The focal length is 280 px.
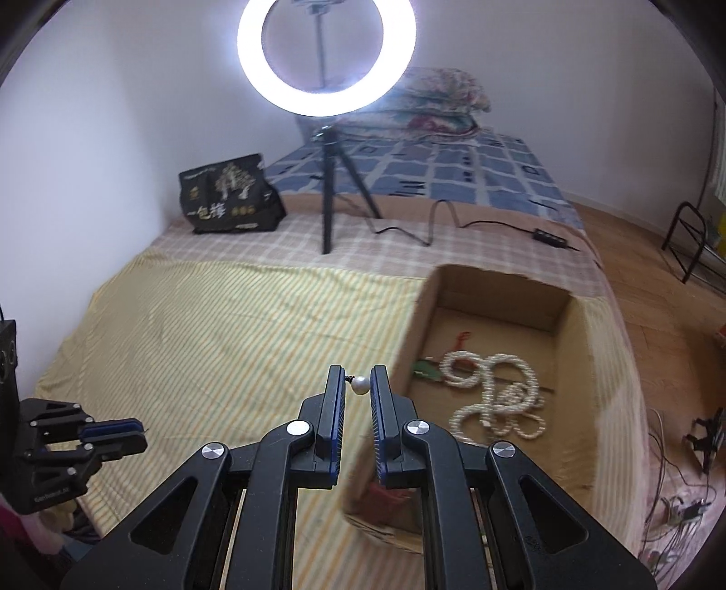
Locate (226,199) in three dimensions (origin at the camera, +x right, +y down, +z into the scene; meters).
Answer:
(-0.259, -0.202, 0.485)

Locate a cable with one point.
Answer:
(456,221)

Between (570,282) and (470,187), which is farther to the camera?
(470,187)

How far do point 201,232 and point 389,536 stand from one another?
25.14 inches

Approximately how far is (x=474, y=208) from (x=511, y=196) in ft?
0.590

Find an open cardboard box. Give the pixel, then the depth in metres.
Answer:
[576,344], 0.210 metres

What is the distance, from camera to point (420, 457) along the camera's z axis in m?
0.071

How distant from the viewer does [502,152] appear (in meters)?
0.881

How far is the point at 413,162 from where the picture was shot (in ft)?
2.539

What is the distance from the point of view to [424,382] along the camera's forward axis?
10.13 inches

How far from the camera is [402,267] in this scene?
0.390 metres

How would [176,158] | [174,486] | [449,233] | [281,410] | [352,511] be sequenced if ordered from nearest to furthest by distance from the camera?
[174,486] → [352,511] → [281,410] → [449,233] → [176,158]

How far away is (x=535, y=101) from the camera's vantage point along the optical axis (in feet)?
3.096

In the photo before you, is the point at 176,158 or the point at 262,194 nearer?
the point at 262,194

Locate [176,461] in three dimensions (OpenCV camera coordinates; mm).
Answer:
(-189, 167, 211)

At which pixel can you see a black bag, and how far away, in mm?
(231, 195), 478 mm

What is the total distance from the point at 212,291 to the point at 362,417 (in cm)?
30.0

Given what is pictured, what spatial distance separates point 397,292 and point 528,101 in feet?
4.793

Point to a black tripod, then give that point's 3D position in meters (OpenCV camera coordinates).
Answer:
(329, 199), at (-0.044, -0.160, 0.416)

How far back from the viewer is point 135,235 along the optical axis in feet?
1.679

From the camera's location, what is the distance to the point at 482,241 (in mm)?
418
